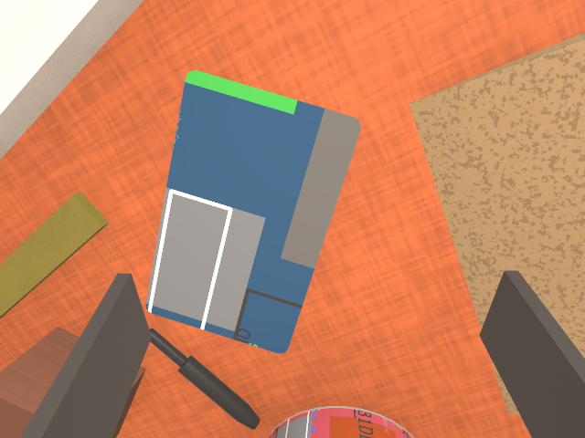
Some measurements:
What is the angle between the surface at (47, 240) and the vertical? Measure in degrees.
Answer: 90
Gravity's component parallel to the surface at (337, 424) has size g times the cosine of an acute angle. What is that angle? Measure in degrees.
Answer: 0
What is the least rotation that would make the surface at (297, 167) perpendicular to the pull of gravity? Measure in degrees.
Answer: 0
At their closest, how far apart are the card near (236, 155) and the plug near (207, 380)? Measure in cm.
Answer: 0.5
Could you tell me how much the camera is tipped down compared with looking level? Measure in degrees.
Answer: 72
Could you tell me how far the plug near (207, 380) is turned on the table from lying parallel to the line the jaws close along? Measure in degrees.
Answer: 44
